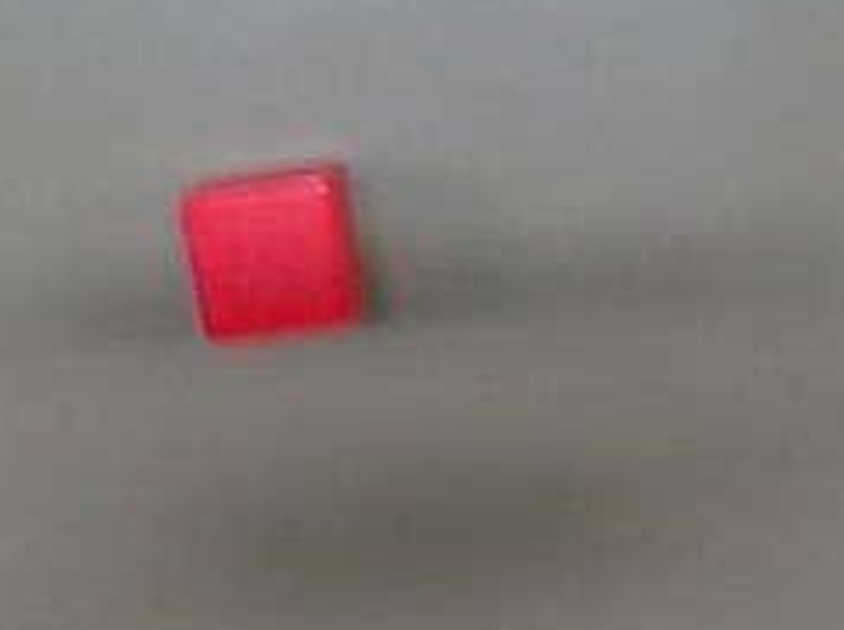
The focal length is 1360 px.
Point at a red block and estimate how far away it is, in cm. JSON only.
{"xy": [264, 239], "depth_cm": 43.1}
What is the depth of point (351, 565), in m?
0.507
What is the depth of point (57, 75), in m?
0.462
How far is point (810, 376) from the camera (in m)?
0.488
